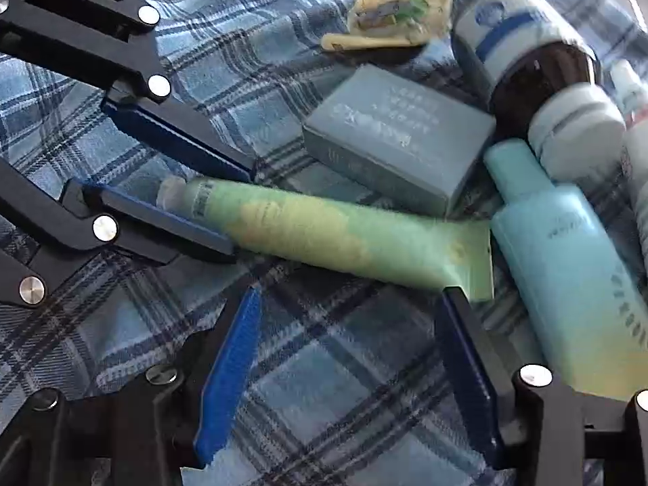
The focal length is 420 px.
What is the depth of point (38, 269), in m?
0.085
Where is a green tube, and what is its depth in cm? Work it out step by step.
Position in the image: (346, 237)
Edge pixels: (322, 267), (332, 200)
Apparent span = √((332 - 322)² + (267 - 200)²) = 68 px
Physical span ≈ 2.2 cm
Distance = focal length × physical span / apparent span = 420 × 2.2 / 68 = 13.6 cm
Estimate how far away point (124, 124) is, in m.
0.121
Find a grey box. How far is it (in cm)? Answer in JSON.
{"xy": [391, 134], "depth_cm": 15.2}
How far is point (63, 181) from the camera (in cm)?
16.1
